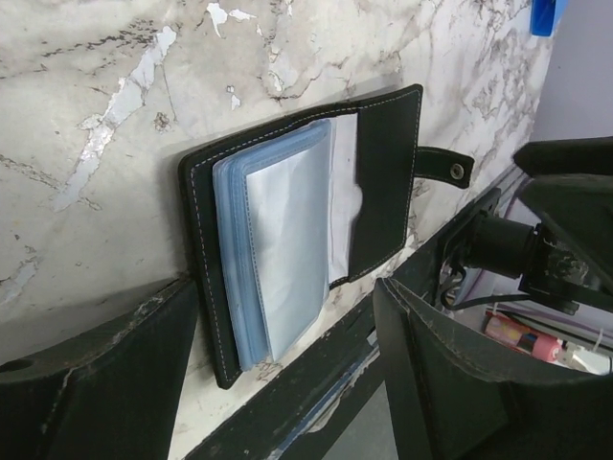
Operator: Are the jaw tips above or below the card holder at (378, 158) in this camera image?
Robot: below
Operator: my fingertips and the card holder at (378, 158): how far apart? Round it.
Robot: 4 inches
